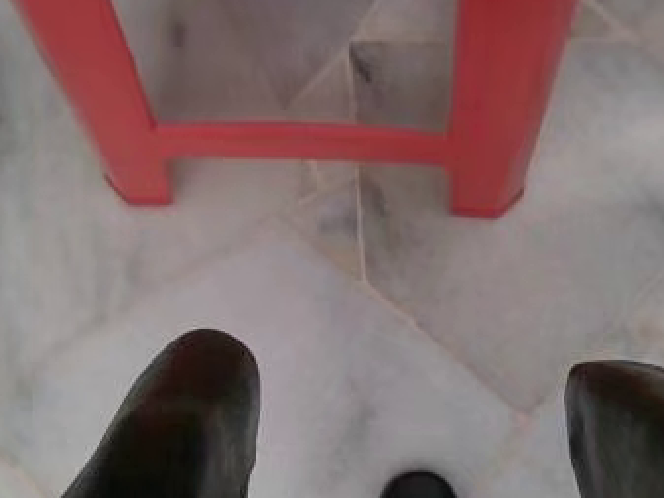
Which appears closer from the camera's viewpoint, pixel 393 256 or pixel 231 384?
pixel 231 384

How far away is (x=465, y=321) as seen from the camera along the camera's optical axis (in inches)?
25.60

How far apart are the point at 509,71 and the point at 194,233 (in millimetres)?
323

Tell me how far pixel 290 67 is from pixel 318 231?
143 mm

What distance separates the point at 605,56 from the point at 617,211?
5.35 inches

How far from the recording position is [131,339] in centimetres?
65.6

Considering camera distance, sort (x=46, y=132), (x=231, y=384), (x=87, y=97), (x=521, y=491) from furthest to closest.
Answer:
(x=46, y=132)
(x=521, y=491)
(x=87, y=97)
(x=231, y=384)

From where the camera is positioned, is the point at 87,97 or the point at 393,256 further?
the point at 393,256

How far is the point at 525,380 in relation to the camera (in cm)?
63.8

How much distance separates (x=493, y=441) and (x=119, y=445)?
1.942ft

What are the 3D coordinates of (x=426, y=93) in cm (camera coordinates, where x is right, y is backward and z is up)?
(8.0, -69.1, 12.9)

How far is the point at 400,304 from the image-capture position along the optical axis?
25.78 inches

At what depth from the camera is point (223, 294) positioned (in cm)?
66.1

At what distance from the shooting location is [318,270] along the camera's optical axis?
0.66 metres

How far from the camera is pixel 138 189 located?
644mm

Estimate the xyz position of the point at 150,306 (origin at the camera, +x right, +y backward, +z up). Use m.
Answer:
(-0.148, -0.661, -0.048)

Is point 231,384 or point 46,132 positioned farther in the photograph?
point 46,132

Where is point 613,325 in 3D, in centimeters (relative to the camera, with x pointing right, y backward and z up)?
(23.0, -64.7, -6.3)

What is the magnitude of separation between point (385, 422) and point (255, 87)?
0.30 meters

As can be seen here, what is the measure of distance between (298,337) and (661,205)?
32.1cm

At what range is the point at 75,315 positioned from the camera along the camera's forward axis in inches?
26.04

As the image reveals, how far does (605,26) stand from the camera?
2.300 ft

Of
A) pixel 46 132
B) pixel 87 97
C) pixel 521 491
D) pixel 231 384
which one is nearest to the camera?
pixel 231 384
